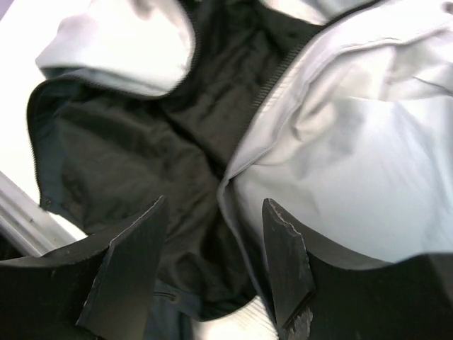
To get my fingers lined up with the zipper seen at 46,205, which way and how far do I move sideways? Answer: Left: 0.223 m
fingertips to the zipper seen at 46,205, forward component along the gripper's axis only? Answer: About 0.106 m
